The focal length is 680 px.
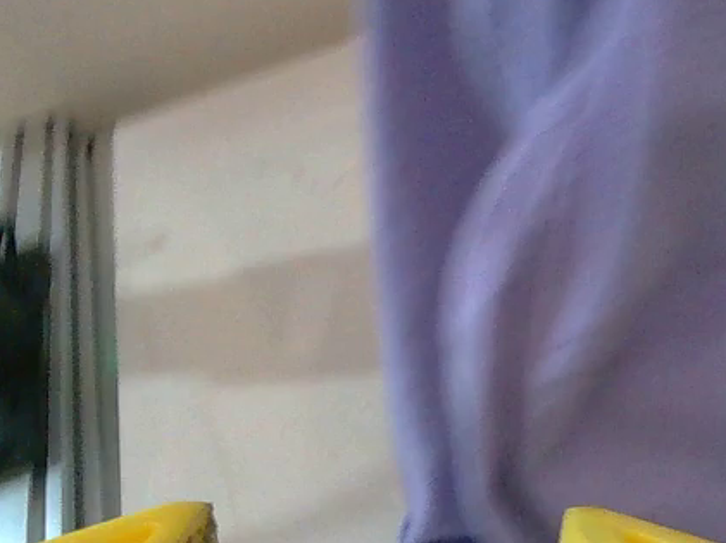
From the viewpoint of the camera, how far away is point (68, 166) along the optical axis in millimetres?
596

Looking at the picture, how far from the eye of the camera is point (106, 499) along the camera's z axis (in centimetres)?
34.1

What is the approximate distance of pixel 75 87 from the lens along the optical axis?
65.4 cm

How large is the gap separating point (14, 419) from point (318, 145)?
0.28 metres

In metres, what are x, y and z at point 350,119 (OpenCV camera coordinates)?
(-0.009, -0.118, 0.535)

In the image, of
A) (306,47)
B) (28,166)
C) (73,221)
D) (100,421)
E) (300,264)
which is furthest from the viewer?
(306,47)

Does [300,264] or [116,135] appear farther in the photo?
[116,135]

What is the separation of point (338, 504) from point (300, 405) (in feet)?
0.20

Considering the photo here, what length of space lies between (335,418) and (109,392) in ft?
0.47

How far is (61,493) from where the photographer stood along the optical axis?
34.8 centimetres

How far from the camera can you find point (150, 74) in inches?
26.30

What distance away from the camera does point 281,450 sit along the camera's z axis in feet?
1.10

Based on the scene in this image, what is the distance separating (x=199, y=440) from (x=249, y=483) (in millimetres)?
42

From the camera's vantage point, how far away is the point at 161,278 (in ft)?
1.49

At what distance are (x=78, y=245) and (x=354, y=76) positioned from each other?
262 mm

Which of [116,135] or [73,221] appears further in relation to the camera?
[116,135]

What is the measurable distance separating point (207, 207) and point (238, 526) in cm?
25.4

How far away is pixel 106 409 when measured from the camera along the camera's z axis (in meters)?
0.38

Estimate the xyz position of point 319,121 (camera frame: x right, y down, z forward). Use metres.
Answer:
(-0.034, -0.119, 0.544)

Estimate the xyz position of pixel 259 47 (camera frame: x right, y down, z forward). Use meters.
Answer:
(-0.102, -0.222, 0.682)

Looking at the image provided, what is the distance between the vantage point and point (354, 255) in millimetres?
423

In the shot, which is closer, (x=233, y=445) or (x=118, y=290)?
(x=233, y=445)

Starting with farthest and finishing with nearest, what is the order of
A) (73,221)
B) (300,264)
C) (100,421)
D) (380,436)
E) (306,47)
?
1. (306,47)
2. (73,221)
3. (300,264)
4. (100,421)
5. (380,436)
